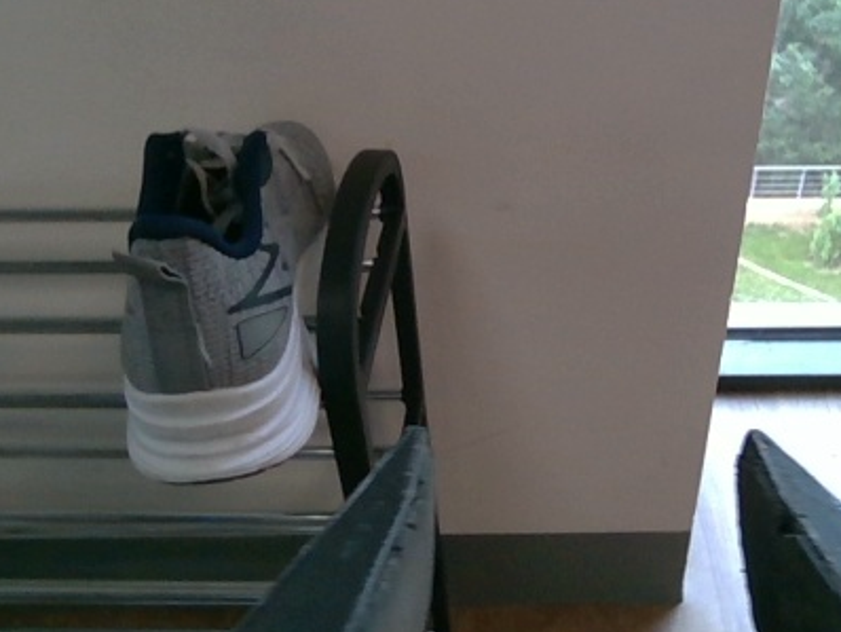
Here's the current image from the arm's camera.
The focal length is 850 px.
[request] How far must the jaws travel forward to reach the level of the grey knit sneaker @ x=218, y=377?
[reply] 18.3 cm
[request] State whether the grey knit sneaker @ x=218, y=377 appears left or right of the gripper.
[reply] Left
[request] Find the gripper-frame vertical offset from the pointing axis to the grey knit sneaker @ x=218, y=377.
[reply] 13.0 cm down
